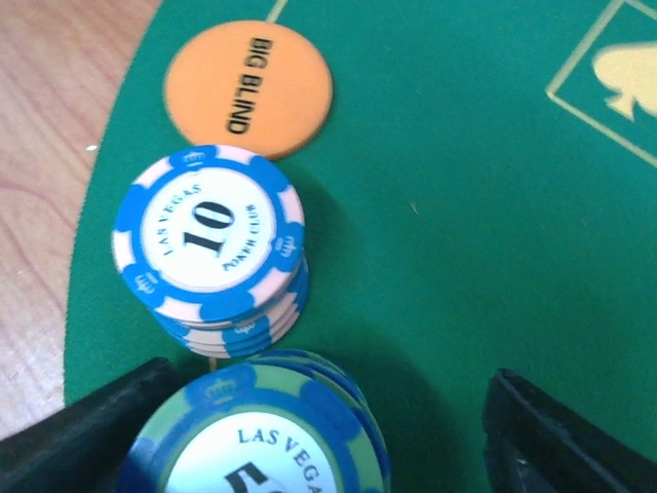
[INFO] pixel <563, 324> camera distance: 10.6 centimeters
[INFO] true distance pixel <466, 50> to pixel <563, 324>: 9.0 centimeters
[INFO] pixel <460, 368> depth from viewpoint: 10.2 centimeters
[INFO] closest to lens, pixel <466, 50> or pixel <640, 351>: pixel <640, 351>
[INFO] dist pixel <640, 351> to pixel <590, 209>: 4.1 centimeters
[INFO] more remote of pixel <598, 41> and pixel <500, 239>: pixel <598, 41>
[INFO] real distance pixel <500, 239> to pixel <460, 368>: 3.7 centimeters
